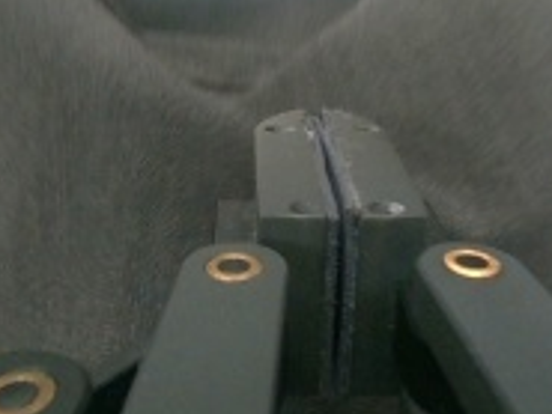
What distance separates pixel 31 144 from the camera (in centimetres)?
15.2

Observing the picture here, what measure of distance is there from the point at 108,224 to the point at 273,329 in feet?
0.278

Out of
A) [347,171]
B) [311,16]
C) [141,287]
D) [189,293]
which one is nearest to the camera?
[189,293]

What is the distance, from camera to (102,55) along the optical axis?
0.159 metres

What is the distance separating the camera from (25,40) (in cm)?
16.0

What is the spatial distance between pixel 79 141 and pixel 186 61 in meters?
0.042

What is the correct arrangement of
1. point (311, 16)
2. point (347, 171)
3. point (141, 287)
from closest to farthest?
point (347, 171) < point (141, 287) < point (311, 16)

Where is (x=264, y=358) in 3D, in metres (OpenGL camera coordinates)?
(-0.001, -0.014, -0.062)

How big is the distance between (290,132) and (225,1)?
0.280 feet

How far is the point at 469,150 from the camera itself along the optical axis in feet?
0.463

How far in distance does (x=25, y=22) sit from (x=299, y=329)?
11.8 cm

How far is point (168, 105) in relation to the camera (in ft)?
0.506

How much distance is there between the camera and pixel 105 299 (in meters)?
0.135

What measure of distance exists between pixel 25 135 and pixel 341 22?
0.084 m

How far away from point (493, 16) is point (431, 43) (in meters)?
0.015

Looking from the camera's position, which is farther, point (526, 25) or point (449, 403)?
point (526, 25)

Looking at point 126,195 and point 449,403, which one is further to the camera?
point 126,195

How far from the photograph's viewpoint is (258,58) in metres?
0.174

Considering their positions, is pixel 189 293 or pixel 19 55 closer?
pixel 189 293

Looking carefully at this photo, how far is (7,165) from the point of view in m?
0.150

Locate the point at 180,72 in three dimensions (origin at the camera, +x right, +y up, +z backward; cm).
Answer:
(-2.6, 3.6, -17.2)

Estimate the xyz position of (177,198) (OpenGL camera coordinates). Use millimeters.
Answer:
(-22, 2, -145)

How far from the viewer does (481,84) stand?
0.145m
